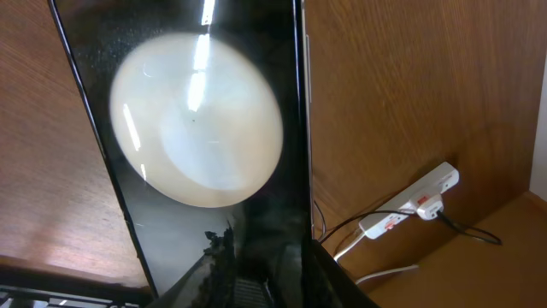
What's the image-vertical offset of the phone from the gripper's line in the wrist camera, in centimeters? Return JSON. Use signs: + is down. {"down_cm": -6.1}
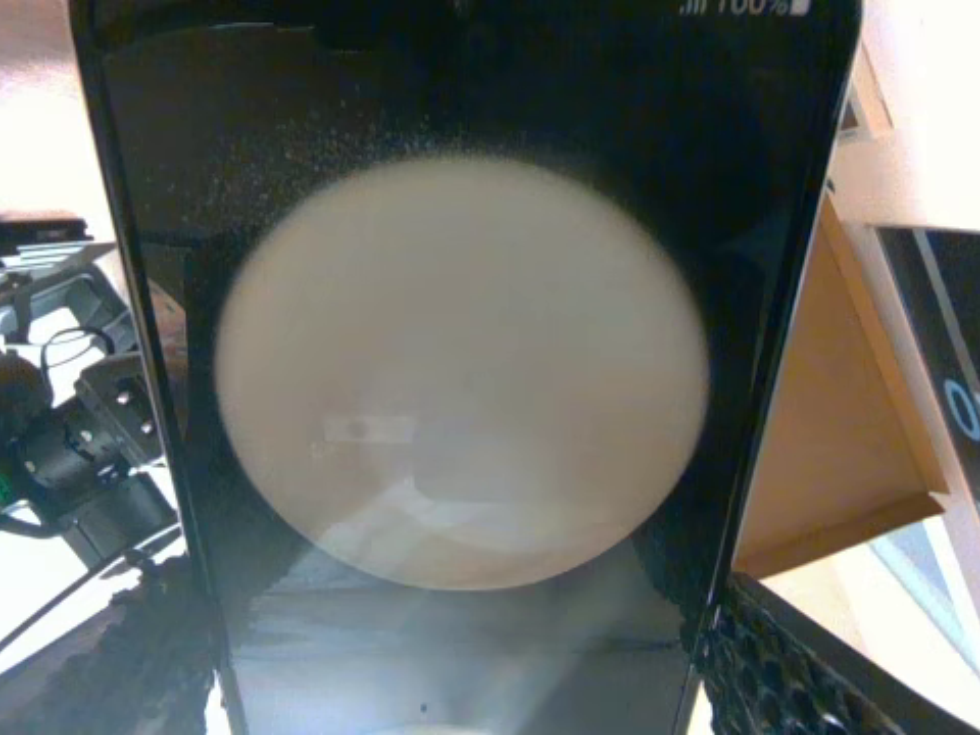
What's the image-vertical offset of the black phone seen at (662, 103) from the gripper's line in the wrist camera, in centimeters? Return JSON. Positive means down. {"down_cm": -6.7}
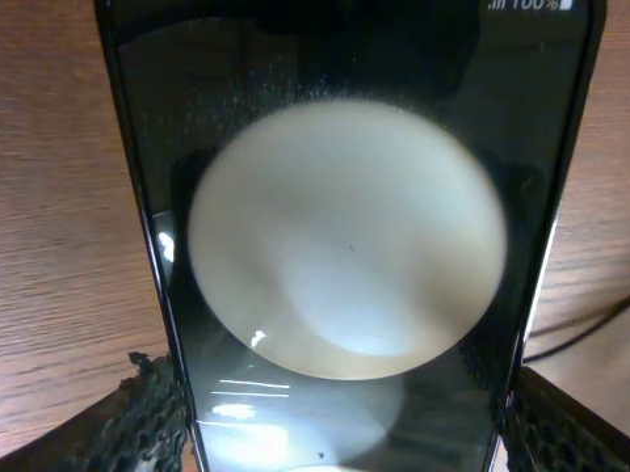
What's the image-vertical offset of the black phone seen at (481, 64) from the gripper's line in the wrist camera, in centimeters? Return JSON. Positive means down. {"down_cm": -6.7}
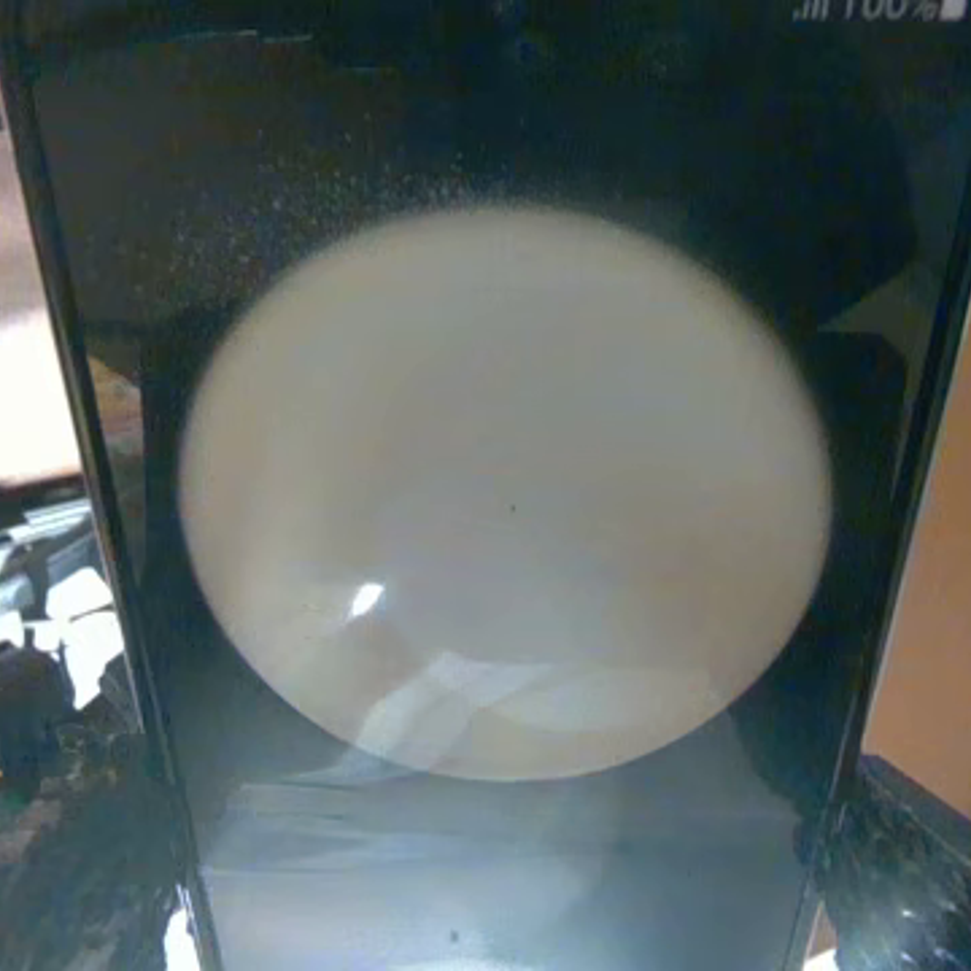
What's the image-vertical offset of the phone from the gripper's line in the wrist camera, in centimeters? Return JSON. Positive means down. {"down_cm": -5.7}
